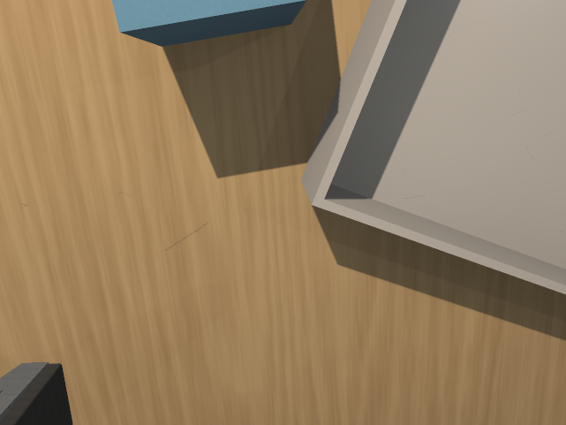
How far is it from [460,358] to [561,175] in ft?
0.33

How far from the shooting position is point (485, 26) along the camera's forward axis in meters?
0.18

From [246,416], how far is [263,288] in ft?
0.24

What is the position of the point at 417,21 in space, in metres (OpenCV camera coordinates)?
(0.052, -0.074, 0.175)

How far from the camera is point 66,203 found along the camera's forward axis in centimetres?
19.1

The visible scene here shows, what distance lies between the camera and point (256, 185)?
193mm

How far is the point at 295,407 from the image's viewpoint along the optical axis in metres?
0.23

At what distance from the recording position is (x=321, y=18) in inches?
6.92

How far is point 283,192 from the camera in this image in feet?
0.64

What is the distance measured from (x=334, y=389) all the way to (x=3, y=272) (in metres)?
0.17

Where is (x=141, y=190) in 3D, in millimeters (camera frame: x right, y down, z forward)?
(-61, -9, 191)

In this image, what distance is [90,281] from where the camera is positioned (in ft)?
0.66

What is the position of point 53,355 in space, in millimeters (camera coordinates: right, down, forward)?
(-110, 69, 211)

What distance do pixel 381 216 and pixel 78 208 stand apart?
0.13 m

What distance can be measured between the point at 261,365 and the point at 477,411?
118 mm

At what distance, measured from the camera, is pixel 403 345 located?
221 mm

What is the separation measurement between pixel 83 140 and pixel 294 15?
10.0 centimetres

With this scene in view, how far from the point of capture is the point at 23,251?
196 millimetres
